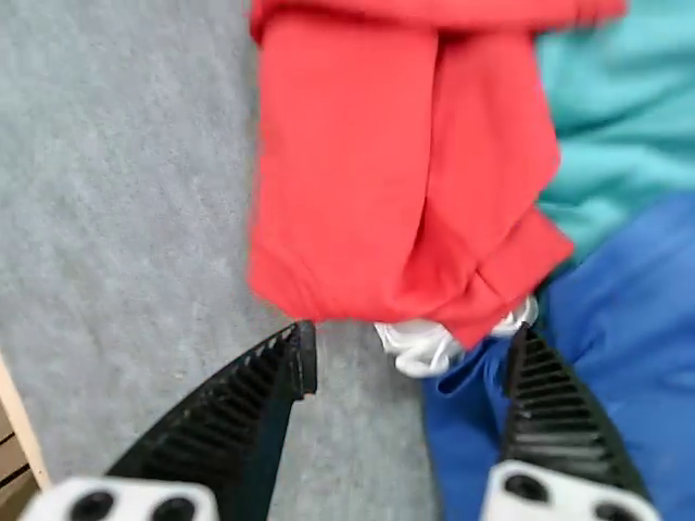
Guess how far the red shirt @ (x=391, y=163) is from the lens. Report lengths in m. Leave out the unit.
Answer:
0.197
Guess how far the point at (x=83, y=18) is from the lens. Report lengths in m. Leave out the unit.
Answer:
0.213
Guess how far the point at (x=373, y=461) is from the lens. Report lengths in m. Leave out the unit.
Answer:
0.248
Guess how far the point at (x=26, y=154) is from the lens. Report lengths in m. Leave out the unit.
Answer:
0.220
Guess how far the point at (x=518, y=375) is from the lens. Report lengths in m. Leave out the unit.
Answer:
0.104
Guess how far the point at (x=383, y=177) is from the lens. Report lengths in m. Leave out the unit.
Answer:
0.197
